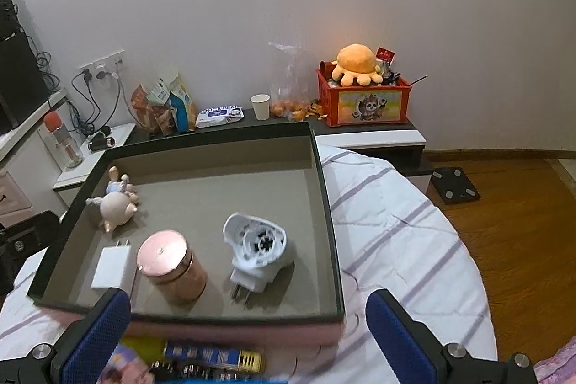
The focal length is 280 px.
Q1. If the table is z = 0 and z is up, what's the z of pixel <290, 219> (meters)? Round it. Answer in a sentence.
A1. Pixel <290, 219> is 0.00 m above the table.

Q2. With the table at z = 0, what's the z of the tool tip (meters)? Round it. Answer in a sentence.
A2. To bring its tips level with the table, the hand must descend 0.11 m.

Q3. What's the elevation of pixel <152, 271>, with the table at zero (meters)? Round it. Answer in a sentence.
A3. Measured up from the table, pixel <152, 271> is at 0.05 m.

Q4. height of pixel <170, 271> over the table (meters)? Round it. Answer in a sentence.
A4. Measured up from the table, pixel <170, 271> is at 0.05 m.

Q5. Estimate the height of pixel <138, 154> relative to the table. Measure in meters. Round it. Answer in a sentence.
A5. Relative to the table, the height of pixel <138, 154> is 0.04 m.

